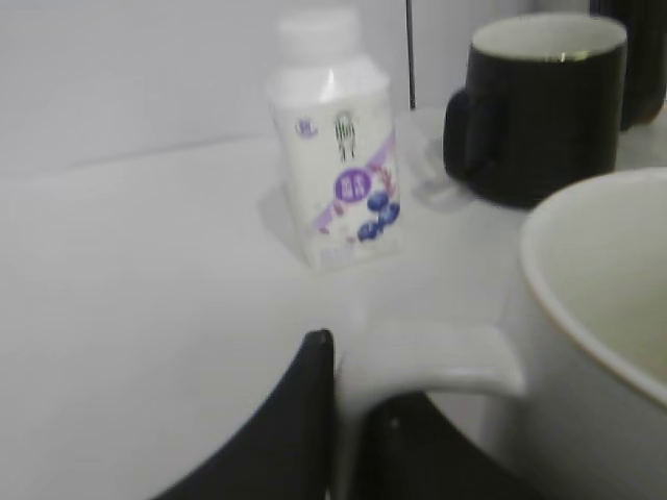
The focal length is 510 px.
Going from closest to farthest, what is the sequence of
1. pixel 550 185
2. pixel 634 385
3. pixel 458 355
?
pixel 634 385, pixel 458 355, pixel 550 185

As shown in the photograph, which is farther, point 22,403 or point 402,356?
point 22,403

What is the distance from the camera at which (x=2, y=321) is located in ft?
0.905

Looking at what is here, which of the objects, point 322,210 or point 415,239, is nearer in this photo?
point 322,210

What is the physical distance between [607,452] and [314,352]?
5.3 cm

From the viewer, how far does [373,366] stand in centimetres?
8.9

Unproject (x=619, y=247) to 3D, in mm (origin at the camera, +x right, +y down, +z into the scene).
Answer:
(63, 3, 114)

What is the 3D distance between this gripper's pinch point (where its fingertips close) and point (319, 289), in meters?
0.145

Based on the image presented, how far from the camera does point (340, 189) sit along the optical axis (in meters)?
0.251

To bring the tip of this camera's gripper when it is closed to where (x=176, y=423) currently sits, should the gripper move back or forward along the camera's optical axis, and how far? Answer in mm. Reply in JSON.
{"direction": "forward", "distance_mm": 89}

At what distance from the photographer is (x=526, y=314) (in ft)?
0.271

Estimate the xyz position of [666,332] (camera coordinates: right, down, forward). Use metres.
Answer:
(0.079, 0.024, 0.122)

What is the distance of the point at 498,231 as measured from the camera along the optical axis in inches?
11.30

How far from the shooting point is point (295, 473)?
6.6 cm

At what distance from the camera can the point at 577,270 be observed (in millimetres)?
111

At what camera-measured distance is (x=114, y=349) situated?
0.247 metres

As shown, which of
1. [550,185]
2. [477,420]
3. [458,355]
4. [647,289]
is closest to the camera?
[458,355]

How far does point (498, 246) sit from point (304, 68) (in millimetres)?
138

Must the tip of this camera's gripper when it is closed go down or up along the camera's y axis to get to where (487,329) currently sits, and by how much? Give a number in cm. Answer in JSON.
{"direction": "up", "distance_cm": 1.8}

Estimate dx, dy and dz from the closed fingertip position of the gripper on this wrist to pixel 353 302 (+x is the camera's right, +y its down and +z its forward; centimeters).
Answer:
(0.7, -0.1, 13.3)

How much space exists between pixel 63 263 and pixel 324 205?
0.571 ft

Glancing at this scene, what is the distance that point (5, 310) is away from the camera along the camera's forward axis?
28.3 centimetres

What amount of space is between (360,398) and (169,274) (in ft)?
0.739

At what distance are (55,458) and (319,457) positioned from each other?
7.02 inches

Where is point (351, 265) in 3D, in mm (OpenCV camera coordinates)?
(10, 18, 276)

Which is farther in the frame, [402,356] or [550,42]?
[550,42]
